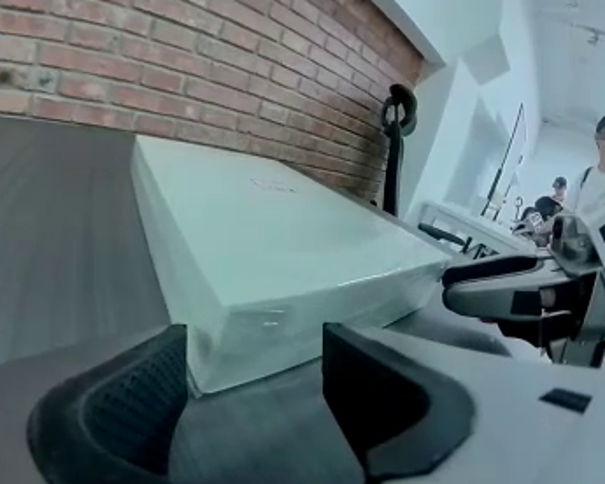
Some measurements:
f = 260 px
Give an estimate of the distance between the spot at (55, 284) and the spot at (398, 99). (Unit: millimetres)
1071 mm

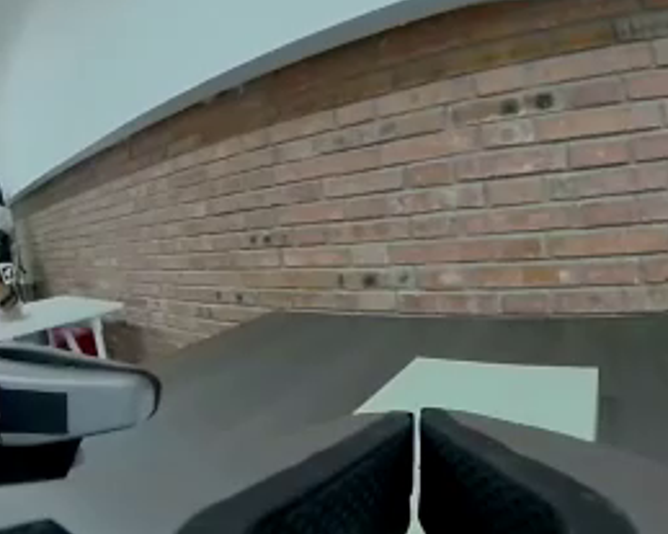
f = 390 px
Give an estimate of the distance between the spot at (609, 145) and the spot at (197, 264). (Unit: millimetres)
1313 mm

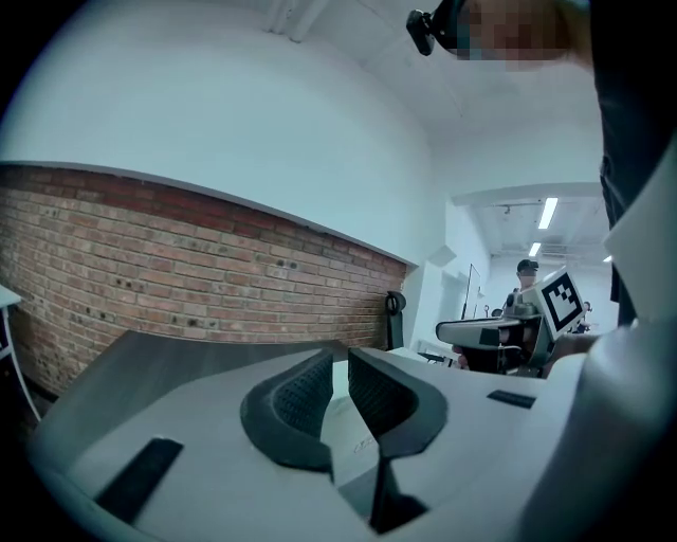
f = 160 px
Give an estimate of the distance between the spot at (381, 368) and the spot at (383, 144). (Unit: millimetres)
1434 mm

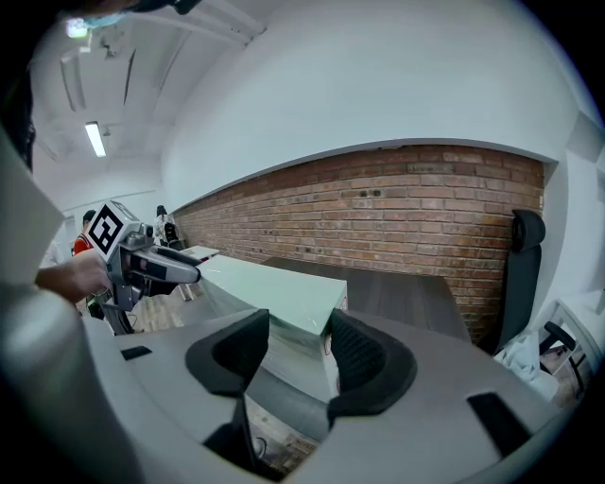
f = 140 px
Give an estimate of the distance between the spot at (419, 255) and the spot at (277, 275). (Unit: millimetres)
836 mm

